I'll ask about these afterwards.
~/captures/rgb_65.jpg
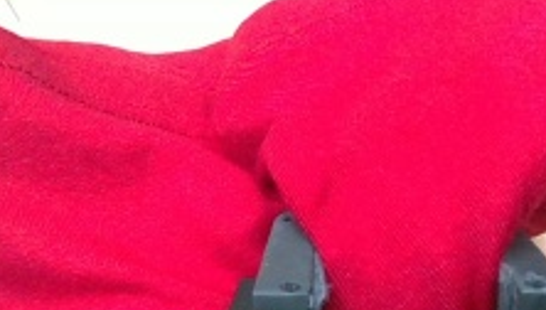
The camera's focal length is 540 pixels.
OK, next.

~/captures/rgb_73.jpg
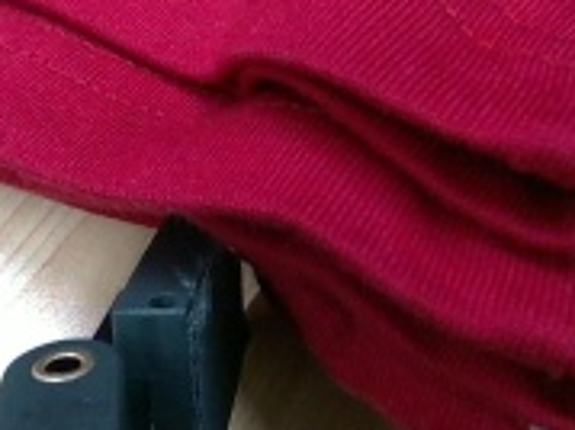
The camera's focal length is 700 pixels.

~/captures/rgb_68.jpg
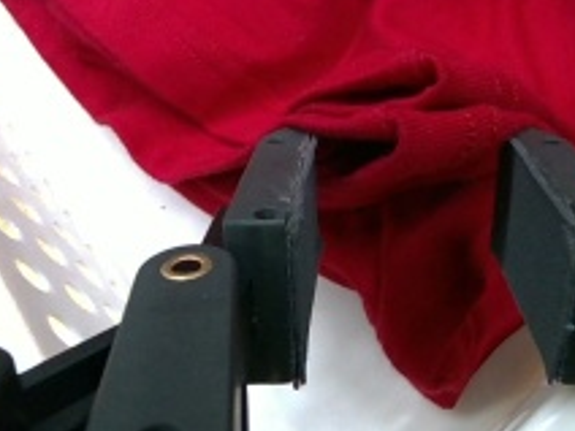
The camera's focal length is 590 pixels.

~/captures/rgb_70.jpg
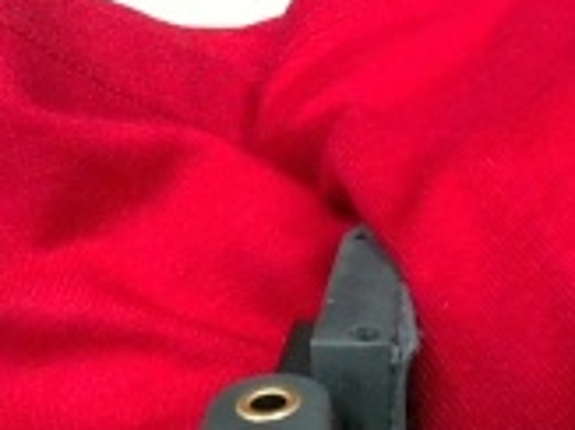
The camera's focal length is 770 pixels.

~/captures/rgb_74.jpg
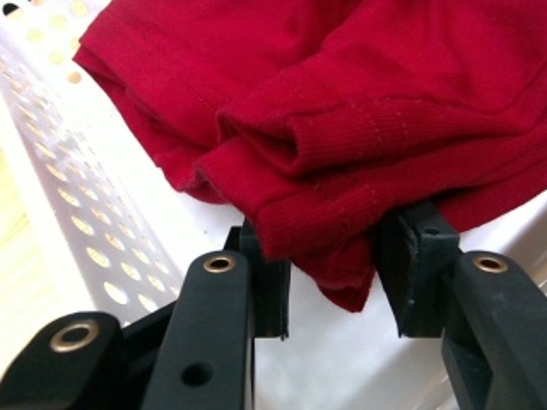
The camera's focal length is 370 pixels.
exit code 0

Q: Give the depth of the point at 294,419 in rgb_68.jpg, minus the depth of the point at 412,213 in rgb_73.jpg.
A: 9.0 cm.
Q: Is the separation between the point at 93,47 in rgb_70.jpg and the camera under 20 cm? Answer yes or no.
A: Yes.
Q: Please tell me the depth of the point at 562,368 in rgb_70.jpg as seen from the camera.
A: 7.4 cm.
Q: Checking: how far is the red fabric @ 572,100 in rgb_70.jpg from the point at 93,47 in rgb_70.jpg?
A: 8.0 cm.
